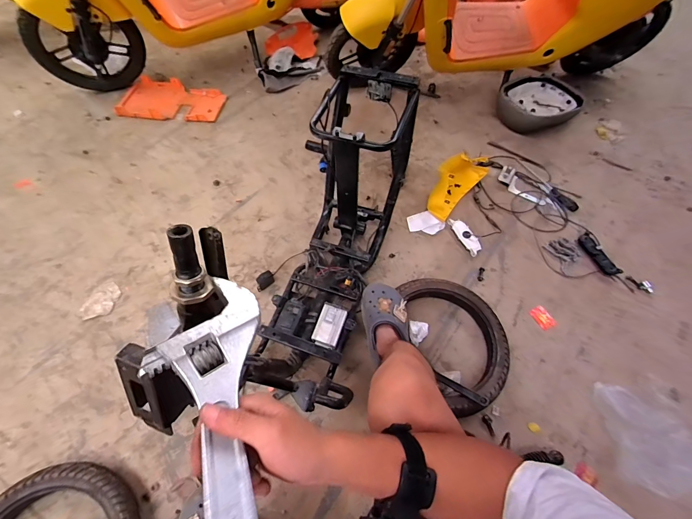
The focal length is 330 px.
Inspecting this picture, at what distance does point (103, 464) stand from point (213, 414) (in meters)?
0.747

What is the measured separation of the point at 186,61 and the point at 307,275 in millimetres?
1324

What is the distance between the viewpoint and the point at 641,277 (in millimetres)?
1099

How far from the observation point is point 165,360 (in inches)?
11.27

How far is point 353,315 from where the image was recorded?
0.916 metres

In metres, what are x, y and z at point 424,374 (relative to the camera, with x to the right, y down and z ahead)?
(0.103, 0.150, 0.425)

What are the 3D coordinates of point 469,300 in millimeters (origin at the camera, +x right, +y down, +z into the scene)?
(357, 118, 939)

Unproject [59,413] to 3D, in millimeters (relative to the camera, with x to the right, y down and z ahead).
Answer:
(-702, 376, 796)

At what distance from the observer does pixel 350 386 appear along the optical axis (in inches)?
33.79

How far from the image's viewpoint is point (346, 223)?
0.958 m

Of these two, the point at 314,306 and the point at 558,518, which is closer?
the point at 558,518

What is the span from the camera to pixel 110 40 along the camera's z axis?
1272 millimetres

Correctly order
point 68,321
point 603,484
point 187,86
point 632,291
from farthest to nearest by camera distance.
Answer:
point 187,86
point 632,291
point 68,321
point 603,484

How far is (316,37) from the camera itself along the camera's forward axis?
5.477ft

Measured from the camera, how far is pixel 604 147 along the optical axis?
155.0 cm

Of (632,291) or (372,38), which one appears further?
(372,38)

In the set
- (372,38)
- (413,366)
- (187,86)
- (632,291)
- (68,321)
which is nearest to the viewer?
(413,366)

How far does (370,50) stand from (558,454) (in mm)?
1427

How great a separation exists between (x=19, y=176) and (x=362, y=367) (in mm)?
1398

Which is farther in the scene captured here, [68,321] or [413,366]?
[68,321]

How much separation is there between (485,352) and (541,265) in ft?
1.308

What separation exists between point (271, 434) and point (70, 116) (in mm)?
1684

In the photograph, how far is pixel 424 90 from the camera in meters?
1.560
